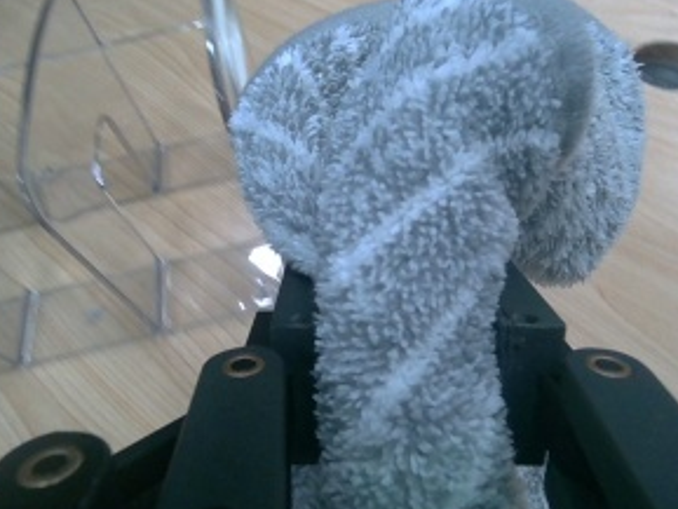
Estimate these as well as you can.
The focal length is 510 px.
the cloth near 416,184 z distance from camera - 75 mm.
closer to camera (the surface at 646,15 vs the surface at 228,245) - The surface at 228,245.
the surface at 627,26 distance from lens - 364 mm.
spatial distance the cloth near 416,184 to the surface at 646,15 - 400 mm.
the surface at 214,238 depth from viewpoint - 312 mm.
